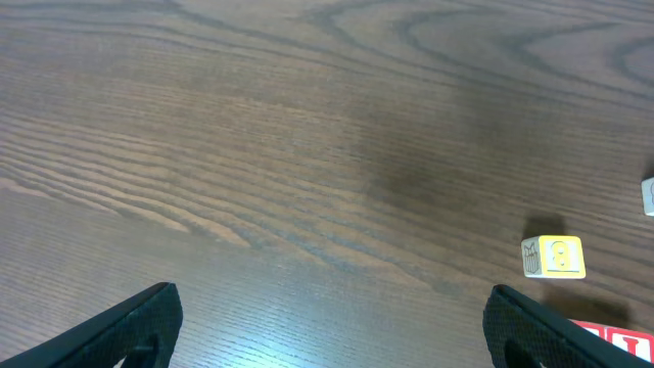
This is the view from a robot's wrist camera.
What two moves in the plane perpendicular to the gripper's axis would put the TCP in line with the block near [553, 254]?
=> Right: 0.164 meters; down: 0.080 meters
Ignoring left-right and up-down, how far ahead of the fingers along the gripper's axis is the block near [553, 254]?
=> 0.124 meters
